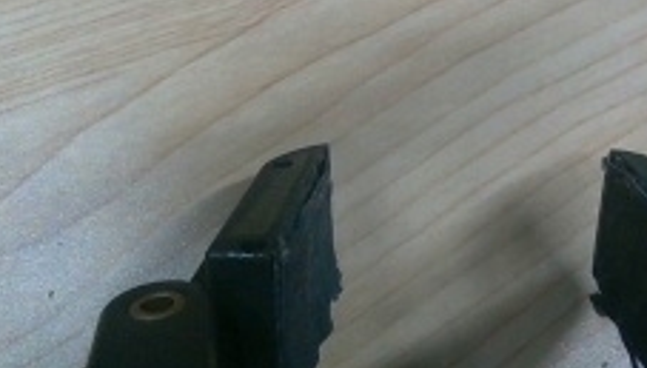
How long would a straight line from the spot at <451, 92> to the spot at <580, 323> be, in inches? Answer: Roughly 2.0 in in a straight line.
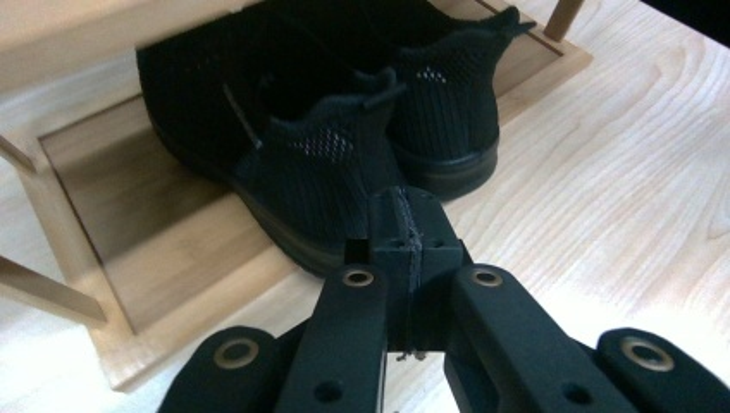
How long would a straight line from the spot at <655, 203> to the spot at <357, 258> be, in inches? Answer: Roughly 11.9 in in a straight line.
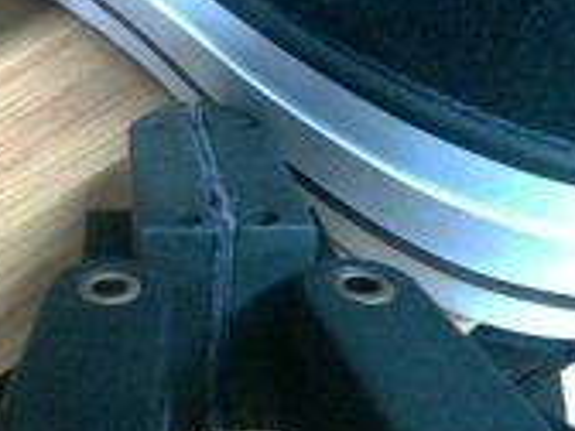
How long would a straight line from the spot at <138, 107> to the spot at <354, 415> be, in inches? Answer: Roughly 3.1 in in a straight line.
